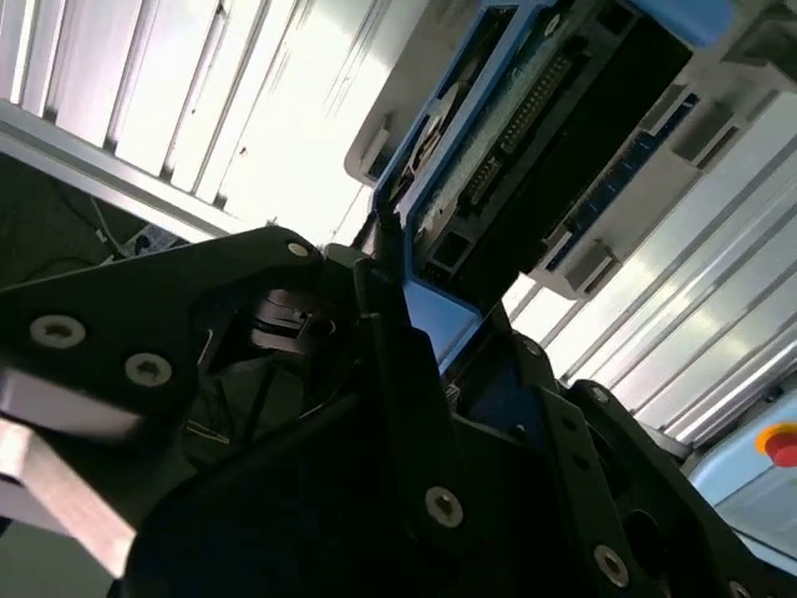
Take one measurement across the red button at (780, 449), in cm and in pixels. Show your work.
True size ≈ 2.7 cm
Edge pixels: (780, 432), (780, 466)
Apparent size = 466 − 432 = 34 px
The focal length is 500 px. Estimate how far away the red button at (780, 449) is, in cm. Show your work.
Depth = focal length × true size ÷ apparent size = 500 × 2.7 ÷ 34 = 39.7 cm
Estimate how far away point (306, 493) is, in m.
0.07
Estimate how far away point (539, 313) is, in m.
0.40
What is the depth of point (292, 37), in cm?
30.1
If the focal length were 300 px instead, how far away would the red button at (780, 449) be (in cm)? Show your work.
Depth = focal length × true size ÷ apparent size = 300 × 2.7 ÷ 34 = 23.8 cm
